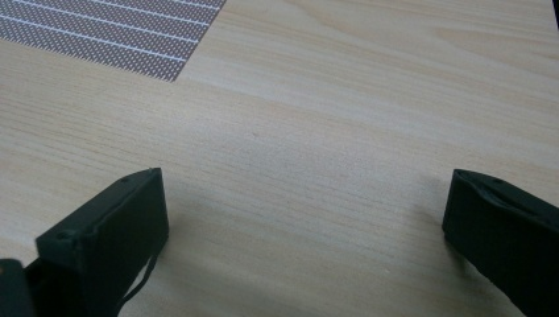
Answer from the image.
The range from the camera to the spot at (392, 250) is 9.5cm.
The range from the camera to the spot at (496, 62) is 13.3cm.
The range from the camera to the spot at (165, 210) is 8.2cm.
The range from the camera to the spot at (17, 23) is 14.3cm.
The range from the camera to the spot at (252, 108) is 12.0cm.
